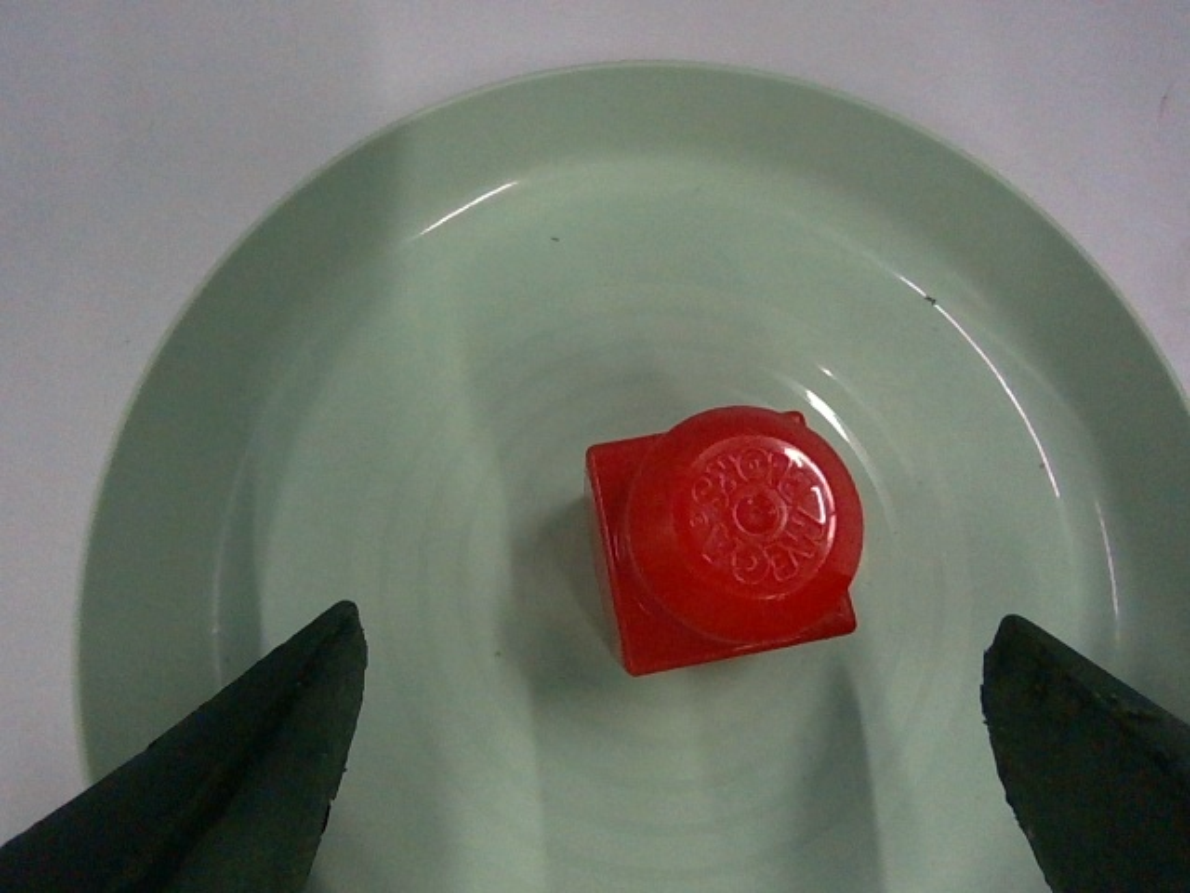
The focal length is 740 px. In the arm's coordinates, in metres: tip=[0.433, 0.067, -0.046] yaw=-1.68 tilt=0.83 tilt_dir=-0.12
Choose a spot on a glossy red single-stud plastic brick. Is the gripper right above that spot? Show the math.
Glossy red single-stud plastic brick: at (729, 516)
Spot straight below the gripper: (674, 627)
Gap right in the image ≈ 0.004 m
Gap up in the image ≈ 0.010 m
Image right, in the arm's axes = (cos(yaw), sin(yaw)) = (cos(-1.68), sin(-1.68)) = (-0.109, -0.994)
Image up, in the arm's axes = (-sin(yaw), cos(yaw)) = (0.994, -0.109)
Move = gap right · image right + gap up · image up = 0.004 · (-0.109, -0.994) + 0.010 · (0.994, -0.109) = (0.010, -0.005) m
Goal = tip + move = (0.433, 0.067) + (0.010, -0.005) = (0.443, 0.062) m
Distance to move = √(0.010² + (-0.005)²) = 0.011 m
Lined up (within 0.02 m)? 0.011 < 0.02, so yes
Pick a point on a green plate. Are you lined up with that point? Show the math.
Green plate: at (564, 261)
Spot straight below the gripper: (674, 627)
Gap right in the image ≈ -0.019 m
Gap up in the image ≈ 0.072 m
Image right, in the arm's axes = (cos(yaw), sin(yaw)) = (cos(-1.68), sin(-1.68)) = (-0.109, -0.994)
Image up, in the arm's axes = (-sin(yaw), cos(yaw)) = (0.994, -0.109)
Move = gap right · image right + gap up · image up = -0.019 · (-0.109, -0.994) + 0.072 · (0.994, -0.109) = (0.074, 0.011) m
Goal = tip + move = (0.433, 0.067) + (0.074, 0.011) = (0.507, 0.078) m
Distance to move = √(0.074² + 0.011²) = 0.075 m
Lined up (within 0.02 m)? 0.075 ≥ 0.02, so no
